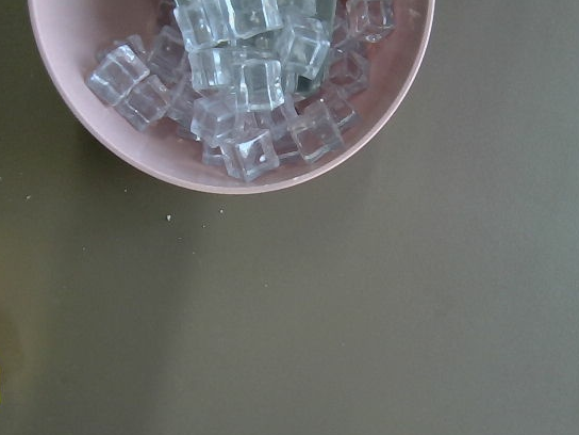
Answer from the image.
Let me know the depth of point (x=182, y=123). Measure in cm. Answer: Roughly 29.8 centimetres
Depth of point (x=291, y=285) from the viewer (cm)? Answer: Roughly 35.6 centimetres
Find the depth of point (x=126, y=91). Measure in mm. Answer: Roughly 277 millimetres
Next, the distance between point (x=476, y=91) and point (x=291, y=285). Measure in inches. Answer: Roughly 7.4 inches
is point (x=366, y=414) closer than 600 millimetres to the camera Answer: Yes
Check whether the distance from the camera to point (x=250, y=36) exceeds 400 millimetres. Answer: No
